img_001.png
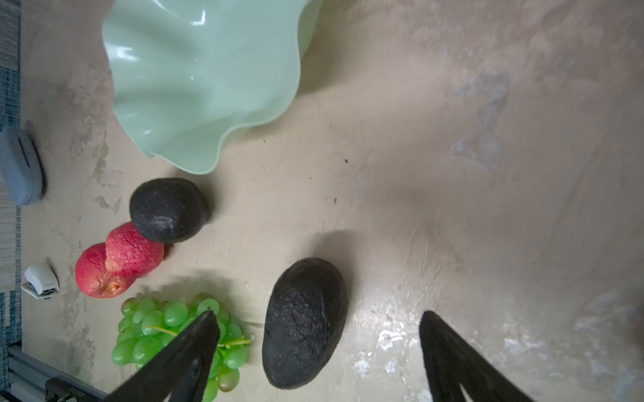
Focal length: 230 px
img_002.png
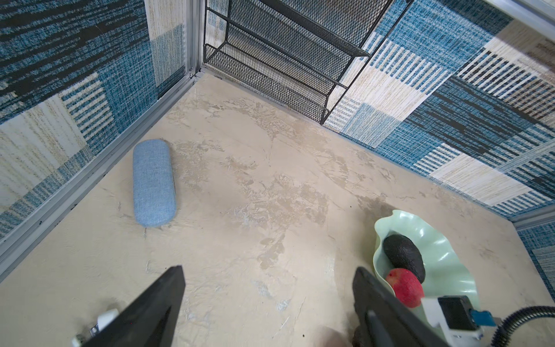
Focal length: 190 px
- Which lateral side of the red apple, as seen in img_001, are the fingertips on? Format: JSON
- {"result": "right"}
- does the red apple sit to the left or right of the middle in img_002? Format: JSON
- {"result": "right"}
